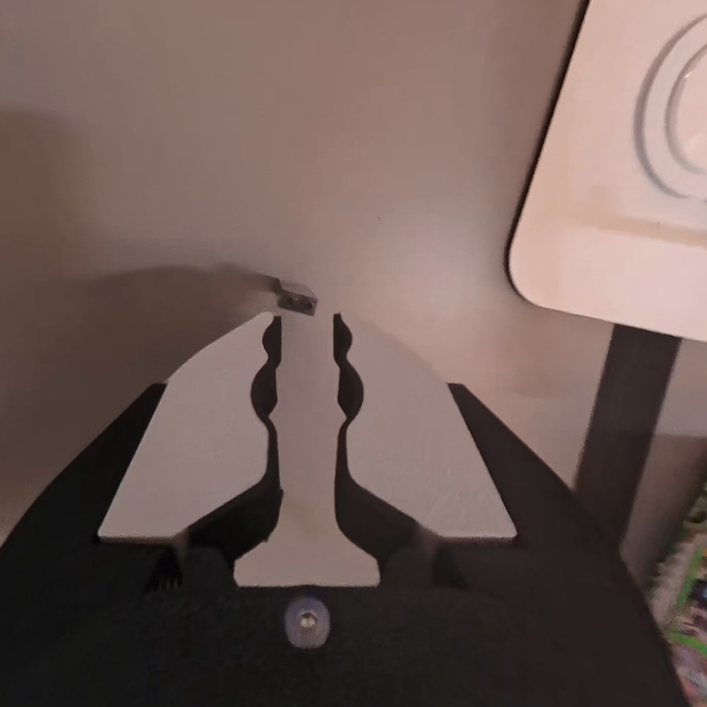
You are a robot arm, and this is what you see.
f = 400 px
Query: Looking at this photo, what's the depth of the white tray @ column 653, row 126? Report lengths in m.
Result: about 0.213 m
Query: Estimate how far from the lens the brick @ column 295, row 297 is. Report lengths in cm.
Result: about 16.5 cm
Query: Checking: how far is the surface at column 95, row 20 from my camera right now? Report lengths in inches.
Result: about 6.1 in
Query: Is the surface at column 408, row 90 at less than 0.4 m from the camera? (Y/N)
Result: Y
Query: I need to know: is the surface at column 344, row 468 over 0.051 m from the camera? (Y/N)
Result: Y
